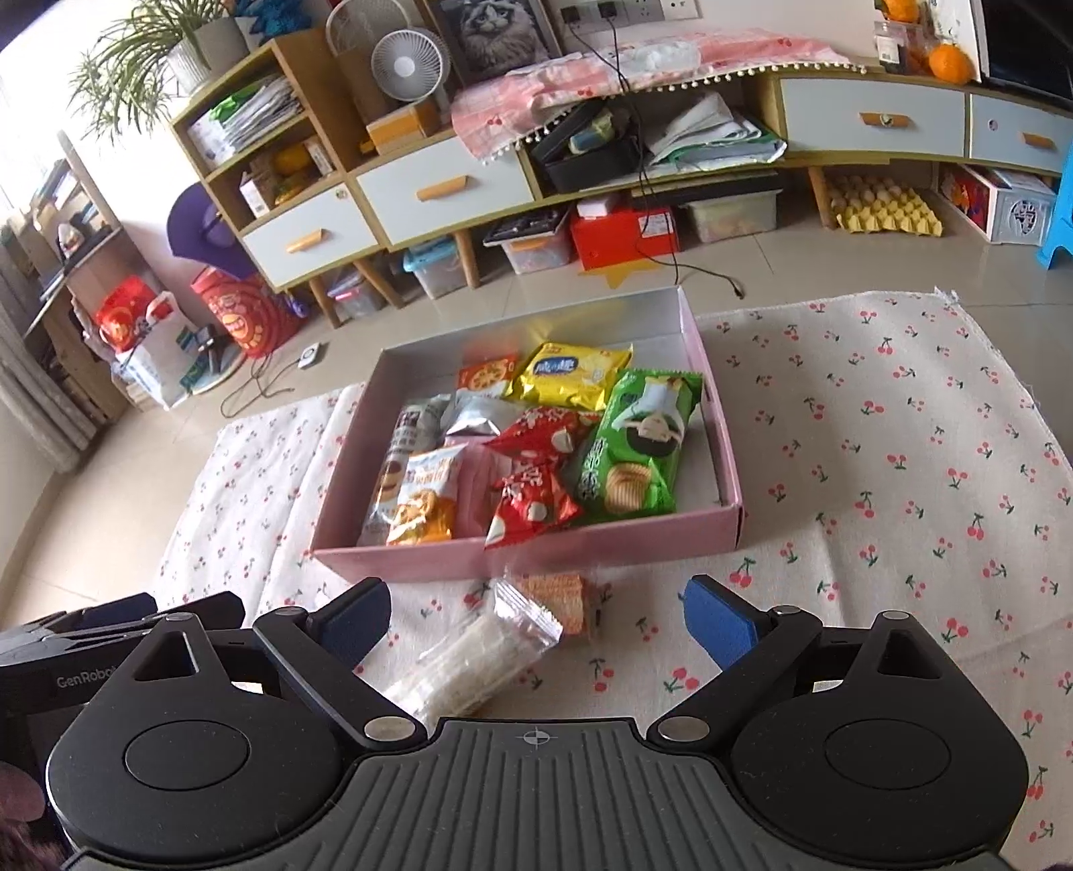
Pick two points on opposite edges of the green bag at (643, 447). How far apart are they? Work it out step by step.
True size ≈ 4.8 cm
Endpoints: (595, 436), (679, 455)
Size in pixels = √((679 − 595)² + (455 − 436)²) = 86 px
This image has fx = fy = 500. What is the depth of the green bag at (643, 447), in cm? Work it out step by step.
Distance = focal length × true size ÷ size in pixels = 500 × 4.8 ÷ 86 = 27.9 cm
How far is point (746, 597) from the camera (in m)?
0.238
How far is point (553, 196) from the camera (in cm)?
95.7
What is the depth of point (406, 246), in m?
1.078
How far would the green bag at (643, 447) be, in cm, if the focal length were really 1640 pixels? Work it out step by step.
Distance = focal length × true size ÷ size in pixels = 1640 × 4.8 ÷ 86 = 91.5 cm
